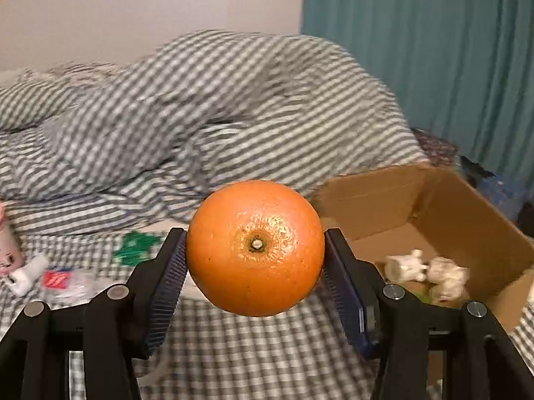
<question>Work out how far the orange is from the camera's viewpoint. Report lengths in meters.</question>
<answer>0.096 meters</answer>
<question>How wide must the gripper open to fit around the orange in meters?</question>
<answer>0.049 meters</answer>
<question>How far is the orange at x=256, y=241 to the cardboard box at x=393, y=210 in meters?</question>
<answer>0.487 meters</answer>
